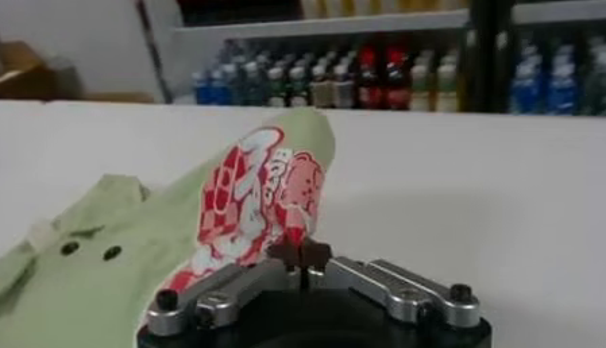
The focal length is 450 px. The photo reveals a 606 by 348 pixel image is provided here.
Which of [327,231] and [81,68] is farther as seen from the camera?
[81,68]

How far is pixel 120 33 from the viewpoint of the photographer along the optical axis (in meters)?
2.298

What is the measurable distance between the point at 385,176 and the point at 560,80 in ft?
2.902

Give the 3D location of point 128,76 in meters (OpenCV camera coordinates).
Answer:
(-0.978, -0.548, 2.446)

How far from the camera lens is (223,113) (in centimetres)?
58.2

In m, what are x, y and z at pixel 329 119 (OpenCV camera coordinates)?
(0.030, -0.064, 0.519)

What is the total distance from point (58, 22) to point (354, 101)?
77.76 inches

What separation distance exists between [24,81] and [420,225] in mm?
2730

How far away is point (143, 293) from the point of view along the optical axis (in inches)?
12.49

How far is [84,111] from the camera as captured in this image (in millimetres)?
678

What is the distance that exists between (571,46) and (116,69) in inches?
86.15

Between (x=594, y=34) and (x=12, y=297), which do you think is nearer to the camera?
(x=12, y=297)

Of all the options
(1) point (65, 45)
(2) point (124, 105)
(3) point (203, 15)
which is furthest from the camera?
(1) point (65, 45)

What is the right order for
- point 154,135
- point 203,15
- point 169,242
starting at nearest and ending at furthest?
point 169,242
point 154,135
point 203,15

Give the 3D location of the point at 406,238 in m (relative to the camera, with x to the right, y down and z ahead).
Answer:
(0.077, 0.047, 0.340)

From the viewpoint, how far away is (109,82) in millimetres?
2529

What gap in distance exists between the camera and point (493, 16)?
3.251ft

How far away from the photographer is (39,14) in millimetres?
2423

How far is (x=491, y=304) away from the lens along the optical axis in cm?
28.0

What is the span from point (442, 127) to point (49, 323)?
387 millimetres

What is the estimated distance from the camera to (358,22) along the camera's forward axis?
1166 millimetres

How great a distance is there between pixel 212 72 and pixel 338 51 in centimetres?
43.5
